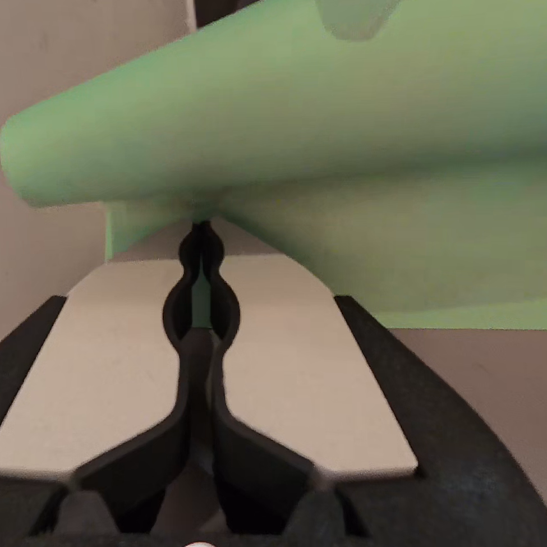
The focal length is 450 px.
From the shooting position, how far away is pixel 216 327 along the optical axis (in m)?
0.106

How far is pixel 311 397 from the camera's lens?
0.076 m

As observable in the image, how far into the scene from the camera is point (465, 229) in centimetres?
15.6

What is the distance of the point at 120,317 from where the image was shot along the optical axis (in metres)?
0.086

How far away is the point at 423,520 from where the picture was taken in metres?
0.062

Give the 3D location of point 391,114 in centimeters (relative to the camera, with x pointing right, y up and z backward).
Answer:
(1.8, 2.6, -7.6)

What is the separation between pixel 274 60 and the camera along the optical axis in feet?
0.233

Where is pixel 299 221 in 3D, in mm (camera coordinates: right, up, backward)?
(7, 17, -149)

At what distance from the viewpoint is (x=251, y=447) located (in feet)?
0.225

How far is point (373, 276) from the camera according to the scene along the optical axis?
0.492 feet

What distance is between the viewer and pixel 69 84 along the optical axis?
0.145 m

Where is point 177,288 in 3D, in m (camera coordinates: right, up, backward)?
(-0.021, -0.003, -0.095)
